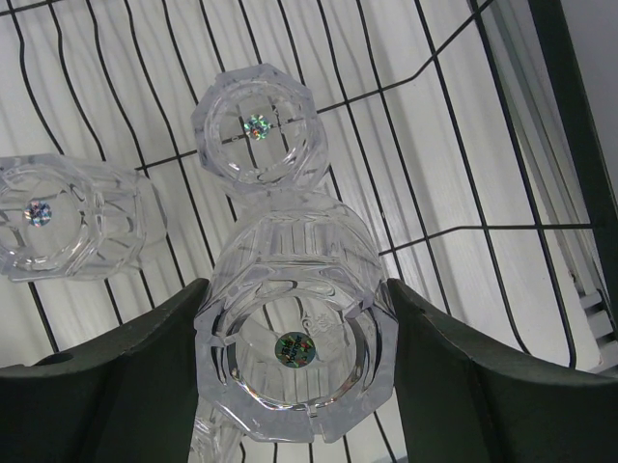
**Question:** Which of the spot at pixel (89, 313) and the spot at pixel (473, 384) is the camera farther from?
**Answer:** the spot at pixel (89, 313)

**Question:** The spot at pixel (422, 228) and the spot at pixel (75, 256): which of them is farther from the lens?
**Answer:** the spot at pixel (422, 228)

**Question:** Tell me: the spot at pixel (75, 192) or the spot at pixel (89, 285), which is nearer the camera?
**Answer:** the spot at pixel (75, 192)

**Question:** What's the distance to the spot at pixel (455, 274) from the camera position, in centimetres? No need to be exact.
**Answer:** 30 cm

